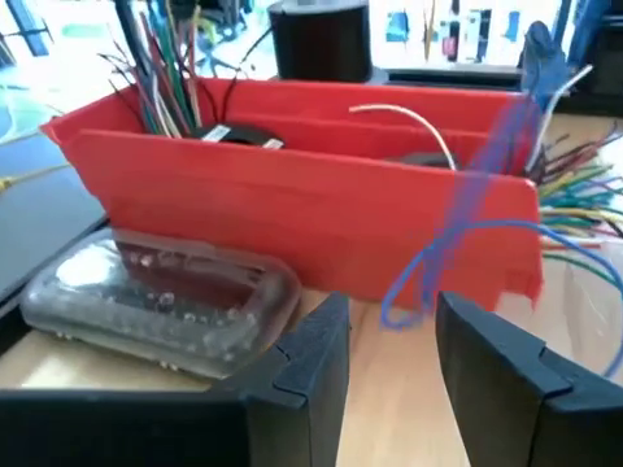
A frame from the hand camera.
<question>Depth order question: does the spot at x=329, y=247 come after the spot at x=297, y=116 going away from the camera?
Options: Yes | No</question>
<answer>No</answer>
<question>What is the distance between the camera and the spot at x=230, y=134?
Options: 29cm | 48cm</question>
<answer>29cm</answer>
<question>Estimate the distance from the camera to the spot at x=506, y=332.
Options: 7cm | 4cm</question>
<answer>7cm</answer>
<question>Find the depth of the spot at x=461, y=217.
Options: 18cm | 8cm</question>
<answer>18cm</answer>
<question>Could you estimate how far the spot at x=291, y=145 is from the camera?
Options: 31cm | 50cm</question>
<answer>31cm</answer>
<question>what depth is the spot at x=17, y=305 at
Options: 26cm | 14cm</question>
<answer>26cm</answer>
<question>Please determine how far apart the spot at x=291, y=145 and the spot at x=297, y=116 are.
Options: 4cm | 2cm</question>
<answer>2cm</answer>
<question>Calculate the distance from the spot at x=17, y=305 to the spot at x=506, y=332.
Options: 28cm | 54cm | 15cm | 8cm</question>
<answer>28cm</answer>
